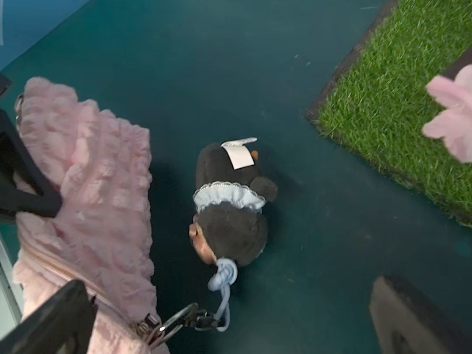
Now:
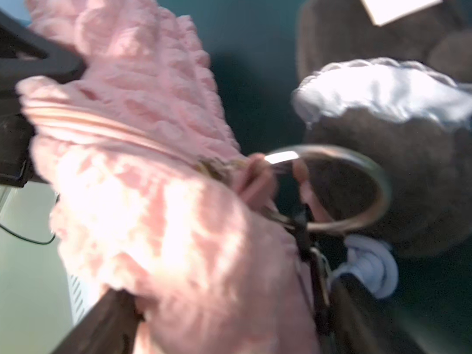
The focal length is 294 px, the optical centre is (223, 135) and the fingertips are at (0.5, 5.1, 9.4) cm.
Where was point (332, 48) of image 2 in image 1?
[216, 174]
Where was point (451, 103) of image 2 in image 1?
[256, 202]
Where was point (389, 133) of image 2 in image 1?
[237, 212]
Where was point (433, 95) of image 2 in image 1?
[251, 199]
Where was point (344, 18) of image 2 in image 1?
[221, 162]
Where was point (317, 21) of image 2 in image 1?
[210, 160]
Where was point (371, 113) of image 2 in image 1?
[230, 203]
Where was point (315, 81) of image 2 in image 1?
[208, 187]
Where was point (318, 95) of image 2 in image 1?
[208, 194]
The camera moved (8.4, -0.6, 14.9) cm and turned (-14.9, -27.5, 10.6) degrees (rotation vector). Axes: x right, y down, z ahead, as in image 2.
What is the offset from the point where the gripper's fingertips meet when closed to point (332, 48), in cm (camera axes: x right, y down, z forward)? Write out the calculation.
Same point in image 1: (216, 174)
Lens distortion: small, but non-square pixels can throw off triangulation
Estimated depth ~ 11.3 cm
Right of the camera ~ 4.2 cm
Down from the camera ~ -3.1 cm
Offset = (right, down, depth) - fingertips = (4.2, -3.1, 11.3) - (0.5, 5.1, 9.4) = (3.7, -8.2, 1.9) cm
Is that point where the fingertips would close? no
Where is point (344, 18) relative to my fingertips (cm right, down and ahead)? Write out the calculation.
Same point in image 1: (221, 162)
Lens distortion: small, but non-square pixels can throw off triangulation
Estimated depth ~ 11.2 cm
Right of the camera ~ 4.6 cm
Down from the camera ~ -4.2 cm
Offset = (right, down, depth) - fingertips = (4.6, -4.2, 11.2) - (0.5, 5.1, 9.4) = (4.1, -9.3, 1.8) cm
Is that point where the fingertips would close? no
